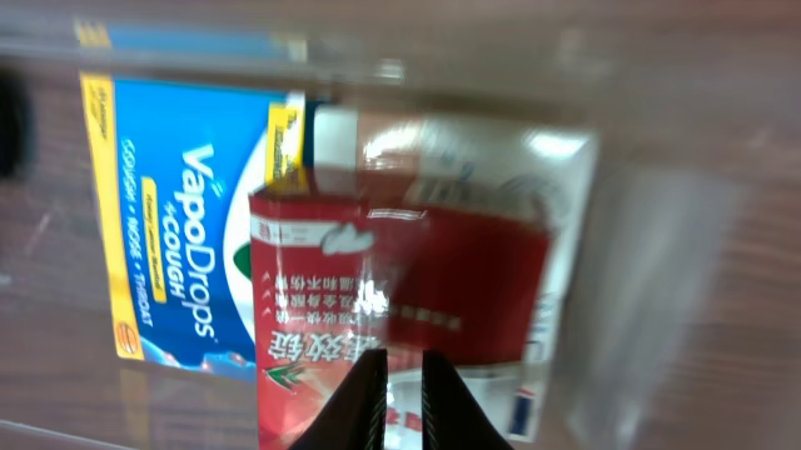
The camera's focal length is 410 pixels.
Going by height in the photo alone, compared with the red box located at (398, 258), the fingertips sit lower.
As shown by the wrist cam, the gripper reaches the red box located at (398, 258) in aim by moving up.
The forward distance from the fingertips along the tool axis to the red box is 0.3 inches.
